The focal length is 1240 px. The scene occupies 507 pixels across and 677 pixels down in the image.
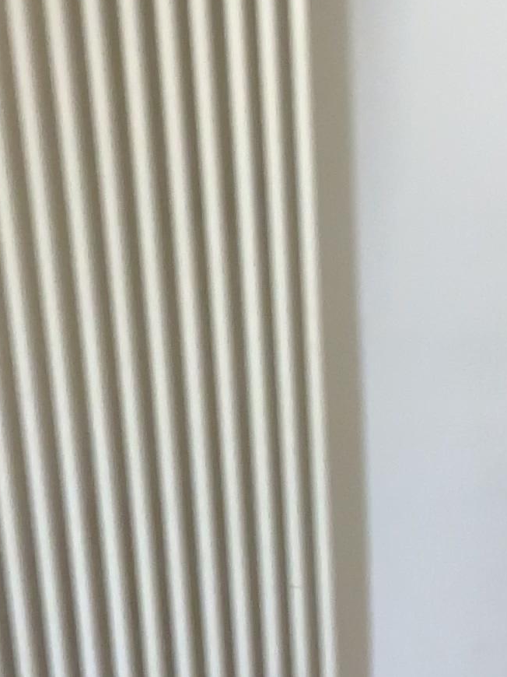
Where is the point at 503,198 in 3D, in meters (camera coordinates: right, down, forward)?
(0.38, -0.21, 1.88)

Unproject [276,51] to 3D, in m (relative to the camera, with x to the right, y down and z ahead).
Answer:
(0.03, -0.38, 1.66)

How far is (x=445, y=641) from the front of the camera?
6.84 ft

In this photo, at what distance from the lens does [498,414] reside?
1.99m

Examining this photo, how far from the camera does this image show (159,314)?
1.73 m

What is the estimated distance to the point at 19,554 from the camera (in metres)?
1.79

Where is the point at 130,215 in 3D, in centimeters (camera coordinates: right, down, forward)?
(-17, -17, 168)

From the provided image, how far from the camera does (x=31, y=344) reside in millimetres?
1707

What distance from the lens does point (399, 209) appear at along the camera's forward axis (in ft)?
6.04

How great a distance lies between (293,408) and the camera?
5.96 ft

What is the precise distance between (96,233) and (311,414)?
0.42 m

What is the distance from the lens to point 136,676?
188 cm

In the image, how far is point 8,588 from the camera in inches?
70.9
